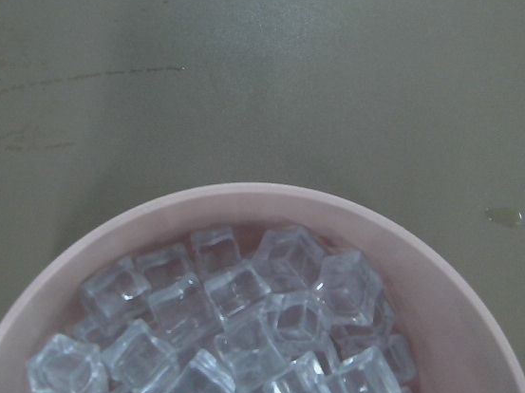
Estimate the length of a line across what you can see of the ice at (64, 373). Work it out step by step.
Physical span ≈ 3.0 cm
Edge pixels: (28, 373), (105, 373)
Span in the image = 105 − 28 = 77 px
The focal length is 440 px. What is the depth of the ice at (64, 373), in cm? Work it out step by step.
Depth = focal length × physical span / span in the image = 440 × 3.0 / 77 = 17.1 cm
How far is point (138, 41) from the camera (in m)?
0.27
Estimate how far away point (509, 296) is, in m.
0.25
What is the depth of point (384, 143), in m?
0.26
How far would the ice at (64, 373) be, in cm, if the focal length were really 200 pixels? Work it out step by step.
Depth = focal length × physical span / span in the image = 200 × 3.0 / 77 = 7.8 cm
